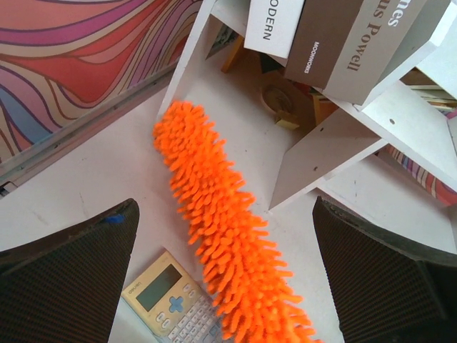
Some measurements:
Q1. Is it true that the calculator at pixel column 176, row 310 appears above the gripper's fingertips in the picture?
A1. no

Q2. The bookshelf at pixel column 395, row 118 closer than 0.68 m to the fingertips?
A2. yes

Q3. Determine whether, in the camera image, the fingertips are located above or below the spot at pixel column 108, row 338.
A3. above

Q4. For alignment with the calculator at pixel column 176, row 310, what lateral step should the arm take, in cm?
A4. 6.3 cm to the left

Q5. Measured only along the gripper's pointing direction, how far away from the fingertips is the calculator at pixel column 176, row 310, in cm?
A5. 0.7 cm

